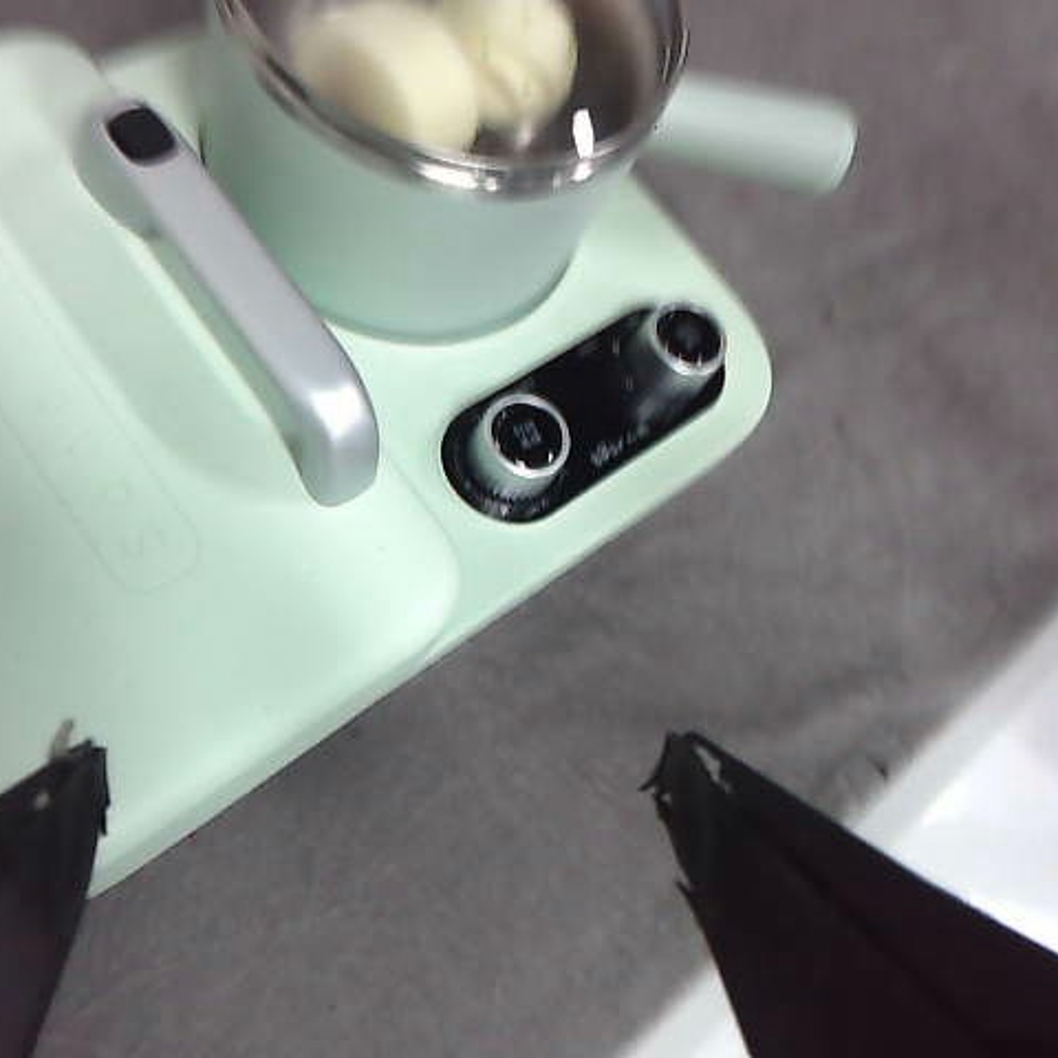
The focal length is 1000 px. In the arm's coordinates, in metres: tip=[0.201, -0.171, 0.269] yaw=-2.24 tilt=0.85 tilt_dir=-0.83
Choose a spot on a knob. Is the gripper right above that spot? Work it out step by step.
Knob: at (521, 430)
Going straight down, the gripper lands at: (265, 949)
Error right in the picture ≈ 0.074 m
Error up in the picture ≈ 0.161 m
Picture right, in the arm's axes = (cos(yaw), sin(yaw)) = (cos(-2.24), sin(-2.24)) = (-0.620, -0.784)
Picture up, in the arm's axes = (-sin(yaw), cos(yaw)) = (0.784, -0.620)
Move = error right × picture right + error up × picture up = 0.074 × (-0.620, -0.784) + 0.161 × (0.784, -0.620) = (0.080, -0.158) m
Target = tip + move = (0.201, -0.171) + (0.080, -0.158) = (0.281, -0.329) m
Distance to move = √(0.080² + (-0.158)²) = 0.177 m
Lined up (within 0.02 m)? 0.177 ≥ 0.02, so no
